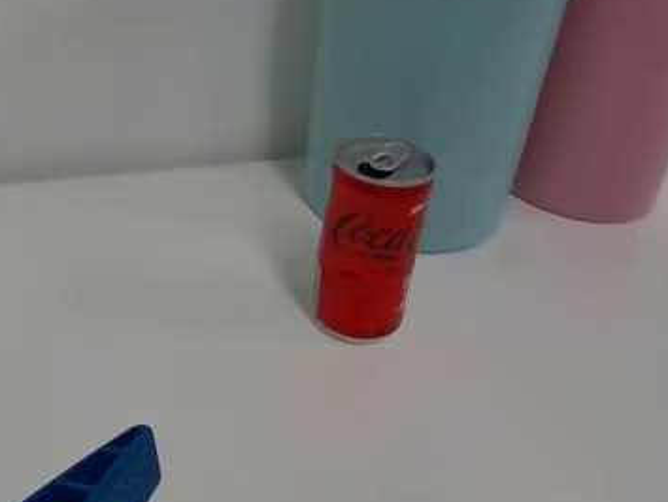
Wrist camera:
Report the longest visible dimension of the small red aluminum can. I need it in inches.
4.3 in
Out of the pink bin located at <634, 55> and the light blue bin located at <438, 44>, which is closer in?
the light blue bin
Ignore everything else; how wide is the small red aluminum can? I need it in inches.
2.0 in
